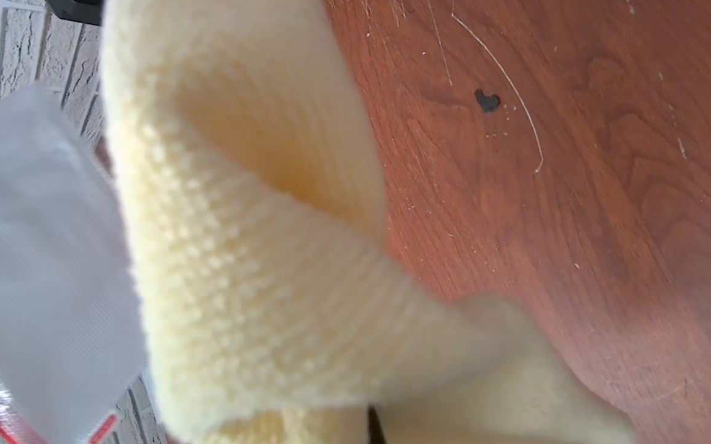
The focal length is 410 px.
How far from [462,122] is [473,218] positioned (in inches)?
2.48

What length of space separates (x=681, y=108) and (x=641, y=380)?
14.2cm

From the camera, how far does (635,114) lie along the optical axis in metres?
0.22

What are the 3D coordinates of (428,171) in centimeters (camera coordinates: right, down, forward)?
(5.4, -3.7, 30.8)

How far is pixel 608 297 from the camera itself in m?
0.24

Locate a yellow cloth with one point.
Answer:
[246, 207]

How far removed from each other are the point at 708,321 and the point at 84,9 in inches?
18.79

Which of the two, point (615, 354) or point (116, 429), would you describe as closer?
point (615, 354)

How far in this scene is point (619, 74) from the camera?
0.22 m

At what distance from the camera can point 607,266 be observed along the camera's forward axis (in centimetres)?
24.2

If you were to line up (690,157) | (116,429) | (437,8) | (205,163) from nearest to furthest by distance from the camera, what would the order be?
(205,163) → (690,157) → (437,8) → (116,429)

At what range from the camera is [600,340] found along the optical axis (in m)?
0.25

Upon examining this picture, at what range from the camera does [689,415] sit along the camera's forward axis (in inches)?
9.12

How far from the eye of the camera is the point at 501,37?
252 millimetres

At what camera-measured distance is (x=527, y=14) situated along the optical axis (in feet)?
0.79

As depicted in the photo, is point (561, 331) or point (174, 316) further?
point (561, 331)

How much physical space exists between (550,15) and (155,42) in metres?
0.24

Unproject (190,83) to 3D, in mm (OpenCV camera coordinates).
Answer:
(-22, -17, 54)
